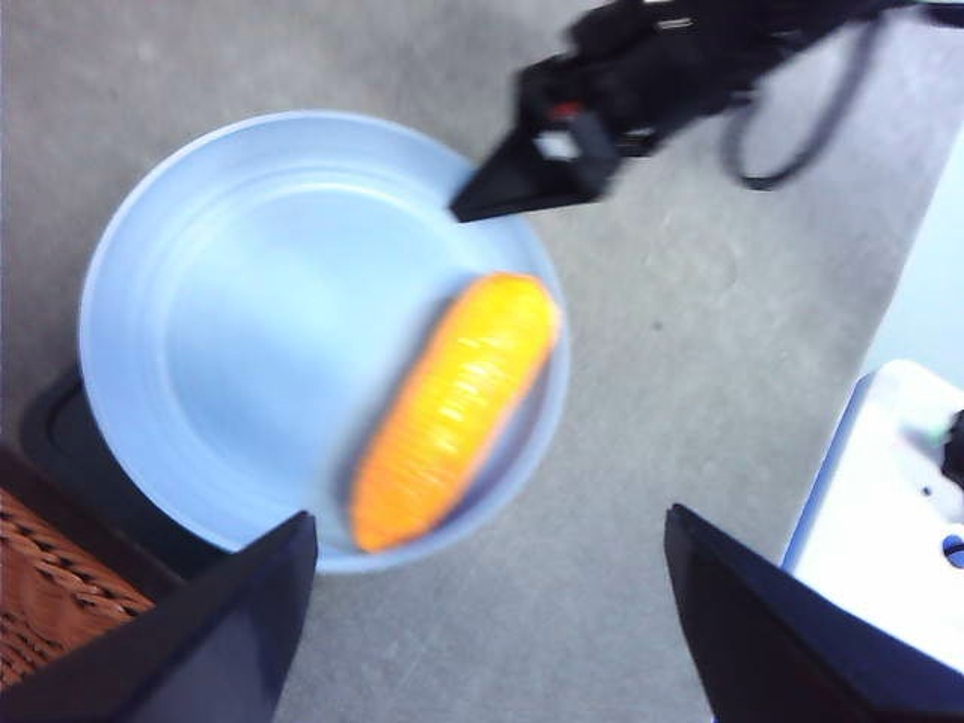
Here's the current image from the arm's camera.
Which way — left or right — should the gripper slide to avoid the brown wicker basket near column 62, row 598?
Answer:
right
So if the corn near column 490, row 345 were to go to where the plate near column 273, row 277 is, what's that move in the camera's left/right, up/down and forward/back? [cm]
Answer:
11.1 cm to the left, 3.5 cm up and 2.0 cm forward
Answer up or down. In the frame, which way is the brown wicker basket near column 62, row 598 from the plate near column 273, row 277?
Answer:
down
